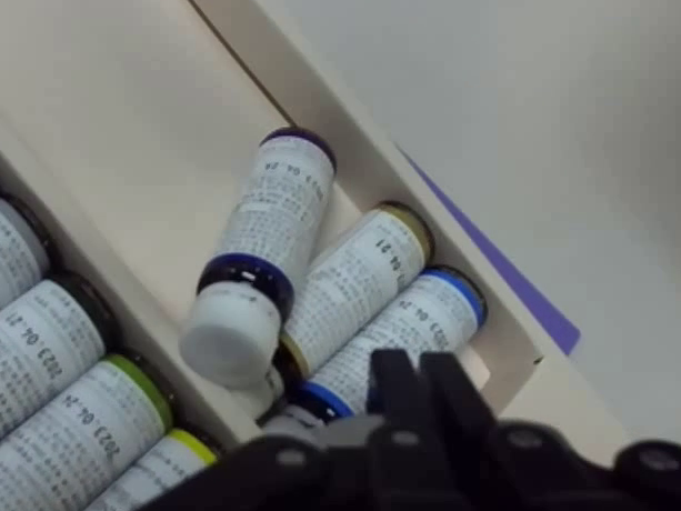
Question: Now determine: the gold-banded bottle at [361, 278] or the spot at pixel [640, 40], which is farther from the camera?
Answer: That would be the spot at pixel [640, 40].

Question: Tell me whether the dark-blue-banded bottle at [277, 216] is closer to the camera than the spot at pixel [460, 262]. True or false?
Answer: True

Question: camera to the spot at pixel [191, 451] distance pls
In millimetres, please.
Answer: 186 mm from the camera.

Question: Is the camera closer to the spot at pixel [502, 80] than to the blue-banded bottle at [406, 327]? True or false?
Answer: False

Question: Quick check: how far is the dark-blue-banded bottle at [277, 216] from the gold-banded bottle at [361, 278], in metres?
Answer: roughly 0.032 m

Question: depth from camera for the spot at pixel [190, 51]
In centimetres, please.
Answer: Around 24.9 cm.

